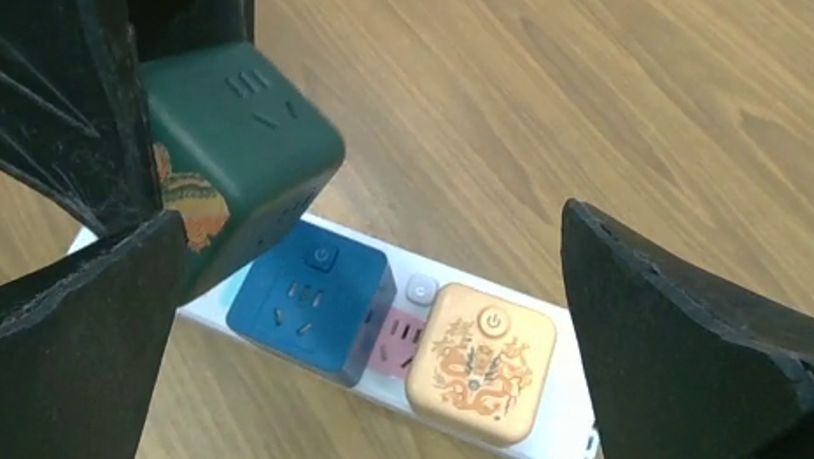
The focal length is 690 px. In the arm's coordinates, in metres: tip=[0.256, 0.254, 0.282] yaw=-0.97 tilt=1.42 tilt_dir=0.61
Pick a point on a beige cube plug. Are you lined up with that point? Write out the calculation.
Beige cube plug: pixel (480, 367)
Where the gripper would land if it went straight down: (404, 408)
Offset right in the picture: about 0.035 m
Offset up in the picture: about 0.006 m
Picture right, in the arm's axes = (cos(yaw), sin(yaw)) = (cos(-0.97), sin(-0.97)) = (0.565, -0.825)
Picture up, in the arm's axes = (-sin(yaw), cos(yaw)) = (0.825, 0.565)
Move = offset right * picture right + offset up * picture up = 0.035 * (0.565, -0.825) + 0.006 * (0.825, 0.565) = (0.025, -0.025) m
Target = tip + move = (0.256, 0.254) + (0.025, -0.025) = (0.281, 0.229) m
Distance to move = sqrt(0.025^2 + (-0.025)^2) = 0.035 m
Lined up (within 0.02 m)? 0.035 >= 0.02, so no
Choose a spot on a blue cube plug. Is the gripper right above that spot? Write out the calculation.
Blue cube plug: pixel (315, 296)
Where the gripper would land if it went straight down: (404, 408)
Offset right in the picture: about -0.038 m
Offset up in the picture: about 0.038 m
Picture right, in the arm's axes = (cos(yaw), sin(yaw)) = (cos(-0.97), sin(-0.97)) = (0.565, -0.825)
Picture up, in the arm's axes = (-sin(yaw), cos(yaw)) = (0.825, 0.565)
Move = offset right * picture right + offset up * picture up = -0.038 * (0.565, -0.825) + 0.038 * (0.825, 0.565) = (0.010, 0.053) m
Target = tip + move = (0.256, 0.254) + (0.010, 0.053) = (0.266, 0.307) m
Distance to move = sqrt(0.010^2 + 0.053^2) = 0.054 m
Lined up (within 0.02 m)? 0.054 >= 0.02, so no
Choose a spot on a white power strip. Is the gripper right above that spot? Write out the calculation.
White power strip: pixel (561, 442)
Where the gripper would land if it went straight down: (404, 408)
Offset right in the picture: about 0.075 m
Offset up in the picture: about -0.018 m
Picture right, in the arm's axes = (cos(yaw), sin(yaw)) = (cos(-0.97), sin(-0.97)) = (0.565, -0.825)
Picture up, in the arm's axes = (-sin(yaw), cos(yaw)) = (0.825, 0.565)
Move = offset right * picture right + offset up * picture up = 0.075 * (0.565, -0.825) + (-0.018) * (0.825, 0.565) = (0.028, -0.072) m
Target = tip + move = (0.256, 0.254) + (0.028, -0.072) = (0.284, 0.182) m
Distance to move = sqrt(0.028^2 + (-0.072)^2) = 0.077 m
Lined up (within 0.02 m)? 0.077 >= 0.02, so no
